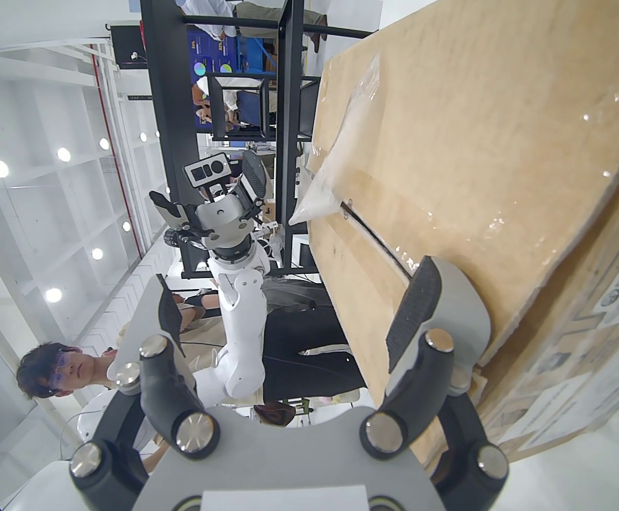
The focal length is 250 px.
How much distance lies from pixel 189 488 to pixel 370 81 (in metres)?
0.214

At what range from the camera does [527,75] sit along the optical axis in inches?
2.57

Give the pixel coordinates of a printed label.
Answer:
(609, 379)

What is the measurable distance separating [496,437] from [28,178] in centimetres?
478.2

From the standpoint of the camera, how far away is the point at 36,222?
304.6 cm

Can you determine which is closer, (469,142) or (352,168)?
(469,142)

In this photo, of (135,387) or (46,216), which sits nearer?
(135,387)

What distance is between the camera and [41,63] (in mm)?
2898

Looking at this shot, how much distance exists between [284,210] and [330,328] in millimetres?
454

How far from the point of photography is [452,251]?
0.099 m

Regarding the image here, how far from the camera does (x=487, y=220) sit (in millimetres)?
83

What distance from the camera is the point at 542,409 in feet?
0.370

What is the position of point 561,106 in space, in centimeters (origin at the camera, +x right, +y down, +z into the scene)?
(6.5, -3.8, 6.0)

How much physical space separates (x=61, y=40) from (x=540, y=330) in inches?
195.14

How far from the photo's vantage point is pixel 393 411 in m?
0.063

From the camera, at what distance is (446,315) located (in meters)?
0.079

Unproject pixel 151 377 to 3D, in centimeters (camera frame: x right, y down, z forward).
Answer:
(-4.4, 3.5, 6.8)

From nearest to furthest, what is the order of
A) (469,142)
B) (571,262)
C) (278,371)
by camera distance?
1. (571,262)
2. (469,142)
3. (278,371)
